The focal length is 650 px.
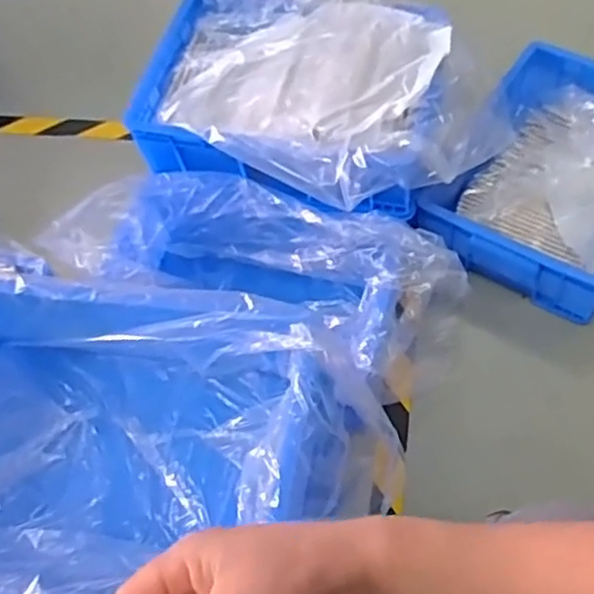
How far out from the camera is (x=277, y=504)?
0.528 m

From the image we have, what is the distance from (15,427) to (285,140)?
1.586 feet

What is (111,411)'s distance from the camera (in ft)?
2.359

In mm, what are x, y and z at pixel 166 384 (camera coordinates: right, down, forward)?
(-140, 100, 737)

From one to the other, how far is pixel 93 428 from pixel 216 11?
2.308 feet

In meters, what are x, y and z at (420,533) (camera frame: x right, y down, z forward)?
(0.060, 0.115, 0.295)

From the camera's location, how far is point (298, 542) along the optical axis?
0.295 m

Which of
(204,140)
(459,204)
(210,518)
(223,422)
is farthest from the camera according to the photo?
(459,204)

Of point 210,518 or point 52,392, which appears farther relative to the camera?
point 52,392

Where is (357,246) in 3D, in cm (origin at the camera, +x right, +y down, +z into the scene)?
(8.9, -6.4, 92.3)

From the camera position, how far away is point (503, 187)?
1074mm

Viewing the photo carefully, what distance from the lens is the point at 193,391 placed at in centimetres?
72.8

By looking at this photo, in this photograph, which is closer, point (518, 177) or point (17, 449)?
point (17, 449)

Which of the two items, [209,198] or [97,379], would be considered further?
[209,198]

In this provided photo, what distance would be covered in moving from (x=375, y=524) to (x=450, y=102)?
78.8 cm

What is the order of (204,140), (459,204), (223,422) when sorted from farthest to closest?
(459,204) → (204,140) → (223,422)

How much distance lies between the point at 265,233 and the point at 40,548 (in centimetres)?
57.3

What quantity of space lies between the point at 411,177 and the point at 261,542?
2.287 ft

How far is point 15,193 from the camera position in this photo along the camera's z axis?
1335mm

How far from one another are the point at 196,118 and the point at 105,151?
0.443m

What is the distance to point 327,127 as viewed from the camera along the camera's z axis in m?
0.914

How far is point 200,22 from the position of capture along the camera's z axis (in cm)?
111.0

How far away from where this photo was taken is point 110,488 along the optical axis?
0.655m
